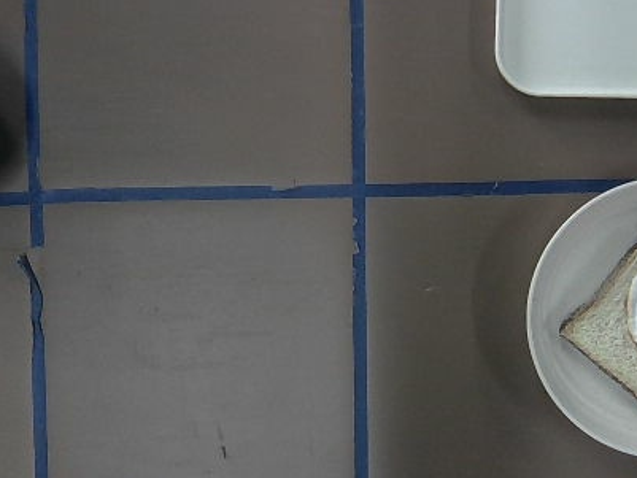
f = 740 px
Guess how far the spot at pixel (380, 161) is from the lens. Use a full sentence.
As far as I can tell, the spot at pixel (380, 161) is 54 centimetres from the camera.
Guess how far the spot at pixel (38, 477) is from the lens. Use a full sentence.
As far as I can tell, the spot at pixel (38, 477) is 55 centimetres from the camera.
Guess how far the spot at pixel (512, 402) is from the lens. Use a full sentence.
As far as I can tell, the spot at pixel (512, 402) is 54 centimetres from the camera.
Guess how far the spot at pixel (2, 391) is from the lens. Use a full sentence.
As far as I can tell, the spot at pixel (2, 391) is 55 centimetres from the camera.
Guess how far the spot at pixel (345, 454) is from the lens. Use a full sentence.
As far as I can tell, the spot at pixel (345, 454) is 55 centimetres from the camera.
